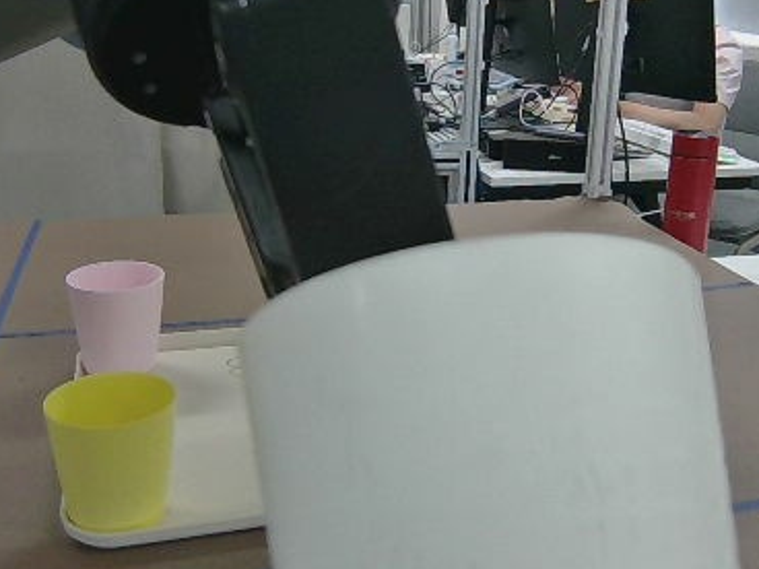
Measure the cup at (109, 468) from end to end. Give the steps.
Physical size ≈ 9.7 cm
Opposite edges: (109, 374), (109, 530)
Size in the image = 530 - 374 = 156 px
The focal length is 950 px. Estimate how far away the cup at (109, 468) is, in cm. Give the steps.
Depth = focal length · physical size / size in the image = 950 · 9.7 / 156 = 59.1 cm
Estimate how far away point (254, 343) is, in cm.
13.0
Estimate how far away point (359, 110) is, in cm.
15.3
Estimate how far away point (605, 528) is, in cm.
11.5
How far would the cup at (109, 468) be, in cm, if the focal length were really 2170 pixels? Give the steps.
Depth = focal length · physical size / size in the image = 2170 · 9.7 / 156 = 134.9 cm
